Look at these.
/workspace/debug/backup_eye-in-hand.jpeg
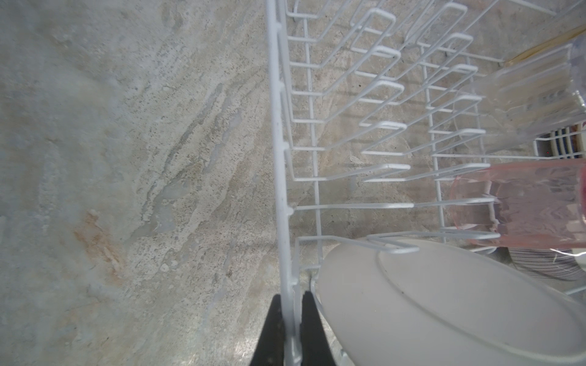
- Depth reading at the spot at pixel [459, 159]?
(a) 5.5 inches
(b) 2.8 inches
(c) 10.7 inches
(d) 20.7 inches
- c
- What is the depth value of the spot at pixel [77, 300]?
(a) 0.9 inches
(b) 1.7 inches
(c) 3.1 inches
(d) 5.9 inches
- d
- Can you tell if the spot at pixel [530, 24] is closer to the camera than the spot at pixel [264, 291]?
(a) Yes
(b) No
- b
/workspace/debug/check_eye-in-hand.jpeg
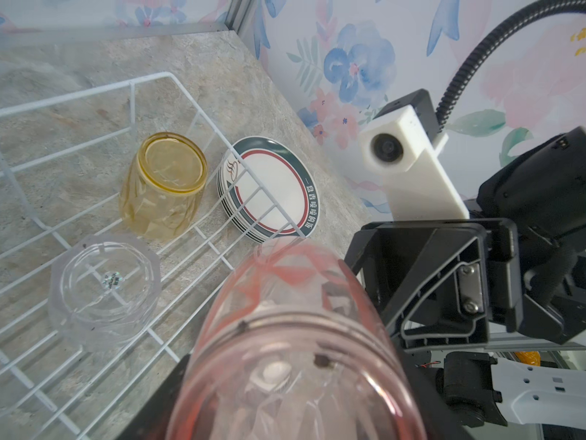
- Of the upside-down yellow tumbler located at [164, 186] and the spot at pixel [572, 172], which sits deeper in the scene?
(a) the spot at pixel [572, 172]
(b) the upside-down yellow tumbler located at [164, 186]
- b
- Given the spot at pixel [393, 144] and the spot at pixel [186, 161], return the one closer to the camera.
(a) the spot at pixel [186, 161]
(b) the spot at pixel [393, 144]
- b
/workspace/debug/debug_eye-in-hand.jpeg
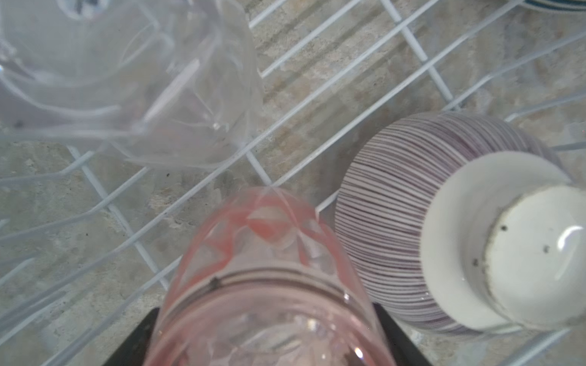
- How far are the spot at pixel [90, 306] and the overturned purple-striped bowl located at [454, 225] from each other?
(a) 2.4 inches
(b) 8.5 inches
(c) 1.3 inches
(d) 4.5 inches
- b
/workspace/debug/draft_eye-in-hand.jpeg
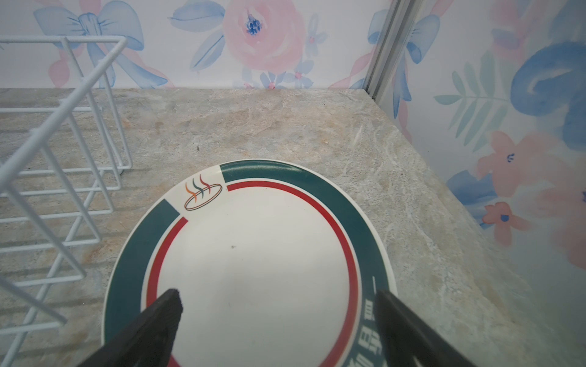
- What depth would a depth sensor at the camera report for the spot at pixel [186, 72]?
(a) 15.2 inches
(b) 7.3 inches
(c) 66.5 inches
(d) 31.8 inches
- a
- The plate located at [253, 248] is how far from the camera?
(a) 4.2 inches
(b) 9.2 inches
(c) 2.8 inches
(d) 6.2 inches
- d
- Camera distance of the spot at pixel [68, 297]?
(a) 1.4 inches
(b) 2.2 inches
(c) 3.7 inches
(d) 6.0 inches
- d
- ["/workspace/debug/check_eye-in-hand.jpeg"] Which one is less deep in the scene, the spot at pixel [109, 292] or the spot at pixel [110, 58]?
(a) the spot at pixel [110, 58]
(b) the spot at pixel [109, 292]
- b
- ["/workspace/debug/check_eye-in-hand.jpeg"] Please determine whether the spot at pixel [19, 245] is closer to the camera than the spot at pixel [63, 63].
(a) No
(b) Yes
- b
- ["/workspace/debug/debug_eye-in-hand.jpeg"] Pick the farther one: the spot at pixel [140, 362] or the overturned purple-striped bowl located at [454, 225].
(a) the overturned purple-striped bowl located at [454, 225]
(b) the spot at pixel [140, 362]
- a
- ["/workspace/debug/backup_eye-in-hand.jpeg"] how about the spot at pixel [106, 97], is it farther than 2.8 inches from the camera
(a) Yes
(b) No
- a
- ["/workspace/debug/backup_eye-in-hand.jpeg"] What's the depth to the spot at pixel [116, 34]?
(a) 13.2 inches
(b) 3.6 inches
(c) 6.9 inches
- c
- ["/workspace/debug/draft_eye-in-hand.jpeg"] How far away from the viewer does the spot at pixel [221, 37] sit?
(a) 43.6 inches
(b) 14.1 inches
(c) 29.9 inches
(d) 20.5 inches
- b
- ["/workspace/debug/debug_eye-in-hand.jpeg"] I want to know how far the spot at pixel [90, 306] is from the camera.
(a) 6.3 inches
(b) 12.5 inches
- a
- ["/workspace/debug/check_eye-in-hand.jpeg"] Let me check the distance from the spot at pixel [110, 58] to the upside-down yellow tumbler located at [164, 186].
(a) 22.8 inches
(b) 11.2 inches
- b
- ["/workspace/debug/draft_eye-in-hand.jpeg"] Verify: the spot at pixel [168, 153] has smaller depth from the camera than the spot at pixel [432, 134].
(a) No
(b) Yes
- b
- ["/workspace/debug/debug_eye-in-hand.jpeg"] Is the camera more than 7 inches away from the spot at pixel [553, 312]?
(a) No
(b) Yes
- a
